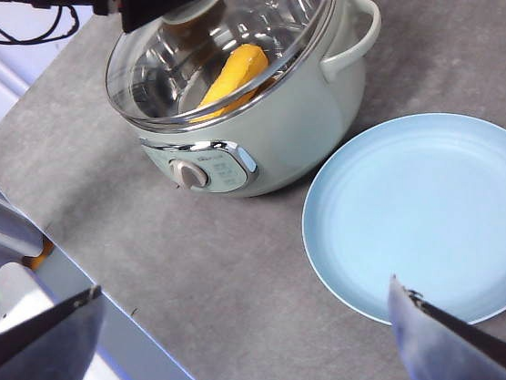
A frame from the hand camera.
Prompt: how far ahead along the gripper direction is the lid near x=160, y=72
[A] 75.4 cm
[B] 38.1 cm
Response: [B]

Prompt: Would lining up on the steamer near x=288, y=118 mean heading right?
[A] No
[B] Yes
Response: [B]

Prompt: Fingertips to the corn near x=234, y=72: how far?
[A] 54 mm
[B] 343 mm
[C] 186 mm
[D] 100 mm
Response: [B]

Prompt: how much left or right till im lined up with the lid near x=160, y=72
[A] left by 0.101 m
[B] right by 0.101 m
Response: [A]

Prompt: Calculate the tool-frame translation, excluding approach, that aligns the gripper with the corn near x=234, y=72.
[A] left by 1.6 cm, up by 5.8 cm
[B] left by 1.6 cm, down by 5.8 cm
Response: [A]

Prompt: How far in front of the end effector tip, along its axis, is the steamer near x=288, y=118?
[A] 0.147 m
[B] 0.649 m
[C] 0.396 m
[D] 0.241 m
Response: [D]

